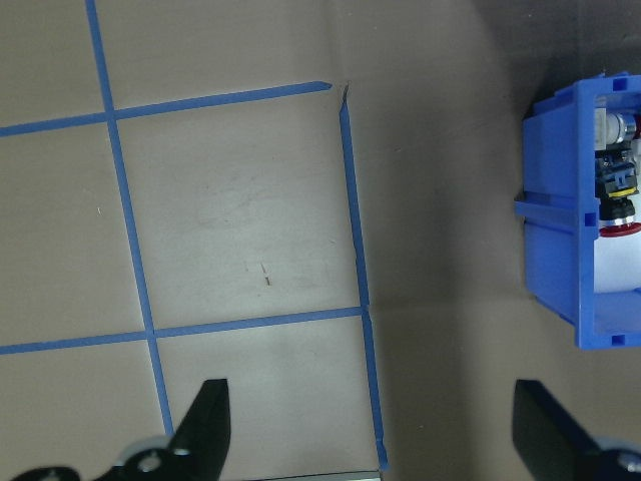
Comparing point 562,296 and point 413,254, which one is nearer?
point 562,296

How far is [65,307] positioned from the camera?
1.693ft

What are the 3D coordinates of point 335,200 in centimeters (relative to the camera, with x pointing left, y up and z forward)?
(-1.1, 4.2, 48.7)

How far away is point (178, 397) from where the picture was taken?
0.53 metres

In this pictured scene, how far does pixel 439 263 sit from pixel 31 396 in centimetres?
48.7

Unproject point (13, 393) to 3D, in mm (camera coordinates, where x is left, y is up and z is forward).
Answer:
(360, -176, 533)

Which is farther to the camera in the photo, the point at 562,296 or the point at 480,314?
the point at 480,314

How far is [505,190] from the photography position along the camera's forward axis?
18.82 inches

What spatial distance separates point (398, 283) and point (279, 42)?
0.906 ft

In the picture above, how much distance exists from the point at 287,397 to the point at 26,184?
367 mm

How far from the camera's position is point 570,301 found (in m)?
0.38

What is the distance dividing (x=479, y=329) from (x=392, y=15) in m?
0.34

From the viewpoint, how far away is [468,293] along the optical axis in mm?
495

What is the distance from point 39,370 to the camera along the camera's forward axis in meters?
0.53

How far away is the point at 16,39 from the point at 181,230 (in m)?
0.26

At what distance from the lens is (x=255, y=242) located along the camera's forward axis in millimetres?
497

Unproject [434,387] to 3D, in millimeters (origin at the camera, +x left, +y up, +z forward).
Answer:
(-121, -161, 511)

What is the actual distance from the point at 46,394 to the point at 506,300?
527 mm

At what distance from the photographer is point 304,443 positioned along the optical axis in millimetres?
527

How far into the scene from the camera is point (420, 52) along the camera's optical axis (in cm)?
46.3
